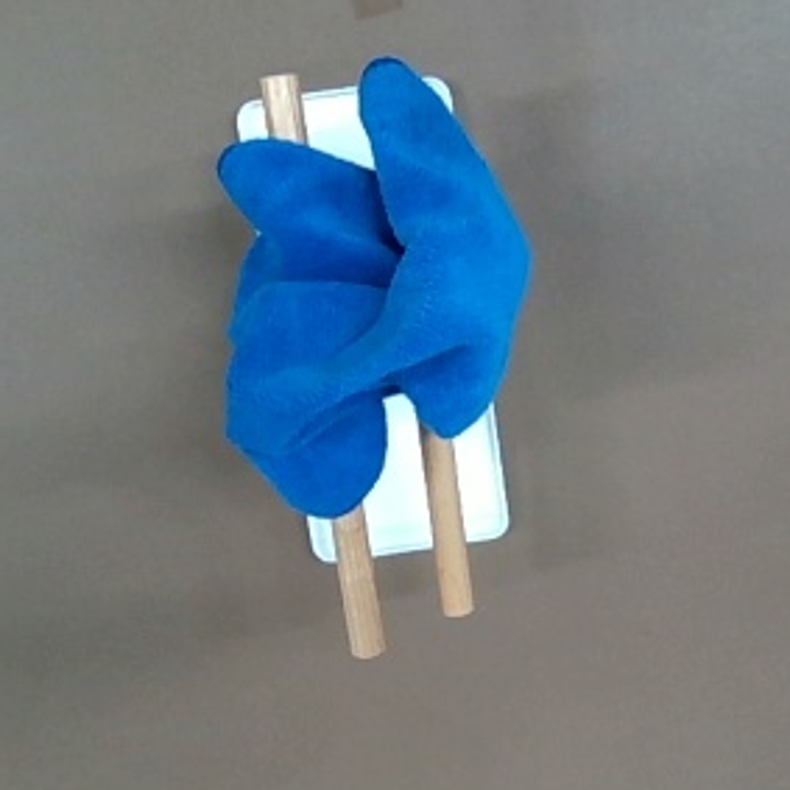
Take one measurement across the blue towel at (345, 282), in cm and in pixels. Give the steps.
Physical span ~ 13.2 cm
Edge pixels: (251, 144), (451, 436)
Span in the image = sqrt((451 - 251)**2 + (436 - 144)**2) = 354 px
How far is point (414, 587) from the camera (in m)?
0.59
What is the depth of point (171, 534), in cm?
57.8
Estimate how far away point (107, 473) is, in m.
0.57
